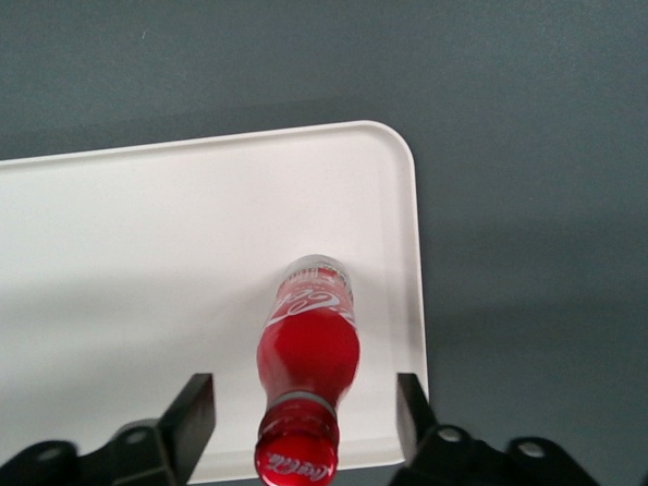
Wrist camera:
Depth of pixel [539, 375] from the viewer? No need to be exact. Spell it out.

Thirty-three centimetres.

camera to the tray near [136, 289] longer than camera to pixel [193, 420]? Reply YES or NO.

YES.

Let me know the depth of pixel [474, 244]. No need to be exact. Spell it out.

Thirty-one centimetres.

how much deeper in the frame is pixel [3, 290] than the coke bottle near [306, 387]
No need to be exact. Spell it out.

Fifteen centimetres.

Which is the more faraway one, pixel [438, 49] or pixel [615, 442]?

Pixel [615, 442].

